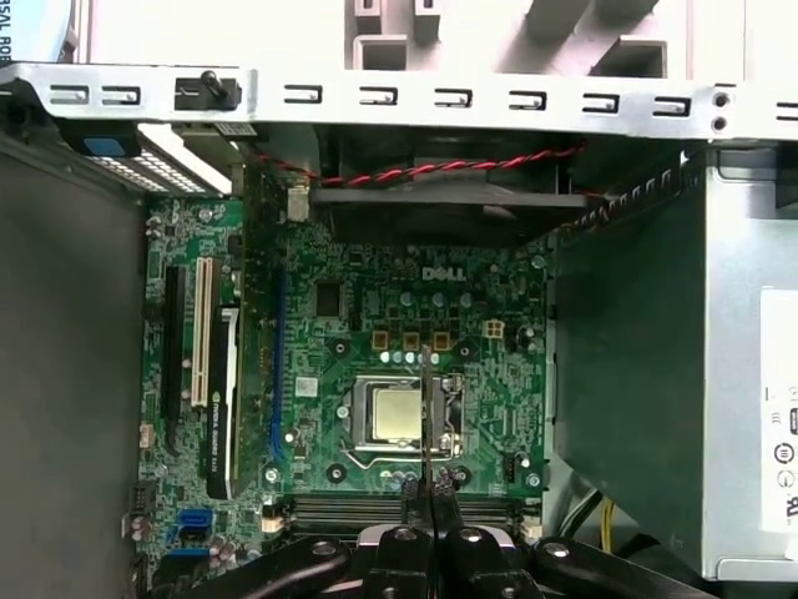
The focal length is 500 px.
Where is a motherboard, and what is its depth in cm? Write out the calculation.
Location: (289, 336)
Endpoints: (143, 373), (543, 399)
Span in pixels = √((543 − 143)² + (399 − 373)²) = 401 px
True span ≈ 24.1 cm
Distance from the camera = focal length × true span ÷ span in pixels = 500 × 24.1 ÷ 401 = 30.0 cm
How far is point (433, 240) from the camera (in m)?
0.263
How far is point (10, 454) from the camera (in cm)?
19.8
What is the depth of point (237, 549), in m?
0.291
